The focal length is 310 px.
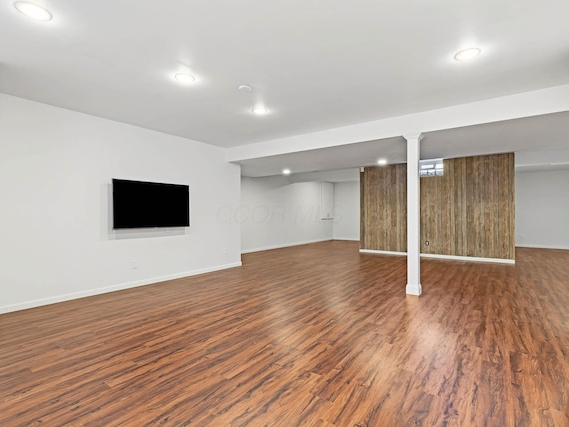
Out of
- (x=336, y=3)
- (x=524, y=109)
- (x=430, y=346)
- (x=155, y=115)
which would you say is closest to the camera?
(x=336, y=3)

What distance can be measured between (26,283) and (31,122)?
6.90 ft

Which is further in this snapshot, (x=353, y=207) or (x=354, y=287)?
(x=353, y=207)

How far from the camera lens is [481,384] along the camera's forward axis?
2215 mm

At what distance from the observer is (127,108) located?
433 cm

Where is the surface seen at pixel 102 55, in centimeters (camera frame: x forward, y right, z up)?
(287, -170, 147)

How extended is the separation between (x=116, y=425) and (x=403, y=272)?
18.6 ft

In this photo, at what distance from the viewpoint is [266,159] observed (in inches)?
263

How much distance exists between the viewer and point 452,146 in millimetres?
5784

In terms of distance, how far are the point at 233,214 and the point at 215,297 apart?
114 inches

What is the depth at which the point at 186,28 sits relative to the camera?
2.46m

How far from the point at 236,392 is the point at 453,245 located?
7.63 metres

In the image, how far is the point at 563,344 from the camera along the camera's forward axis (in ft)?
9.37

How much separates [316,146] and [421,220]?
4570 mm

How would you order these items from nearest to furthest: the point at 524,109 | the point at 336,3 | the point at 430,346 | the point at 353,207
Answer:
the point at 336,3, the point at 430,346, the point at 524,109, the point at 353,207

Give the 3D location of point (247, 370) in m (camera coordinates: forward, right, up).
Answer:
(2.41, -0.29, -1.22)

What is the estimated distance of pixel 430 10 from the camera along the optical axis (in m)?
2.28

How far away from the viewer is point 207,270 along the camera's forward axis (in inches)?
254

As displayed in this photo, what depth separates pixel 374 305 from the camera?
409 cm

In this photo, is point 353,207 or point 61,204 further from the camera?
point 353,207

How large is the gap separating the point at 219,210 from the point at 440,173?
582 centimetres

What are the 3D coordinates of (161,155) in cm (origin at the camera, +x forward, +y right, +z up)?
(562, -224, 106)

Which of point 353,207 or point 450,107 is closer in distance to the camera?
point 450,107
